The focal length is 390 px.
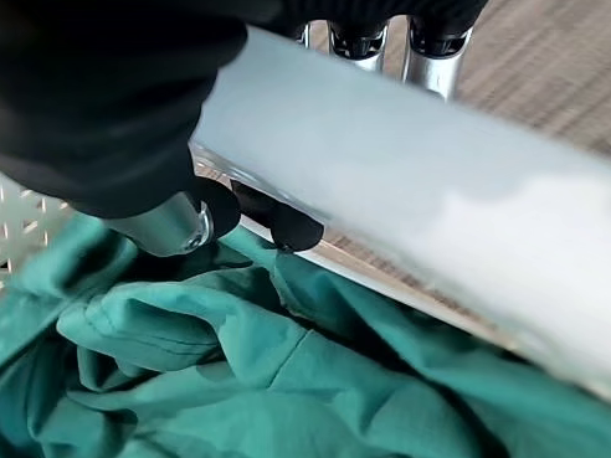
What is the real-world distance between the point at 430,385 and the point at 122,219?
102mm

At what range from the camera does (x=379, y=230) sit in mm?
76

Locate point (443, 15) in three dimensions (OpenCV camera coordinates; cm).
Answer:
(2.9, -4.5, 8.1)

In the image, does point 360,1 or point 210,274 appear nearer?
point 360,1

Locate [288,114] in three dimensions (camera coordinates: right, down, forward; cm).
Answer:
(-0.3, -2.2, 7.4)

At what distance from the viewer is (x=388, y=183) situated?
7.1 cm

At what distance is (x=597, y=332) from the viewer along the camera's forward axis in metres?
0.066

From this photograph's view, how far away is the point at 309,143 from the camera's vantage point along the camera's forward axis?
74 millimetres

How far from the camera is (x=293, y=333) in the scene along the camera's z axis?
0.131 m

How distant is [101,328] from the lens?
14.0cm

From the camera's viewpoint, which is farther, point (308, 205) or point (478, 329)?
point (478, 329)

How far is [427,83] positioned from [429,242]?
0.173 ft

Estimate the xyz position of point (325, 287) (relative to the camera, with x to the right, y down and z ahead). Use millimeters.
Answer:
(7, 19, 132)

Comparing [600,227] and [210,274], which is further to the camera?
[210,274]

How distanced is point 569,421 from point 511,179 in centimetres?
7.5

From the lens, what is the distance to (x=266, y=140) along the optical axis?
75 millimetres

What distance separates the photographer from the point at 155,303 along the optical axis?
0.134 m

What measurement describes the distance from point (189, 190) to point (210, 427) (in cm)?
9.5

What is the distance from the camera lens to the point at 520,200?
6.6 cm

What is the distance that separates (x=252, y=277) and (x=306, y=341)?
2.9 cm

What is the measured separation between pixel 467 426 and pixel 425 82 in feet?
0.331
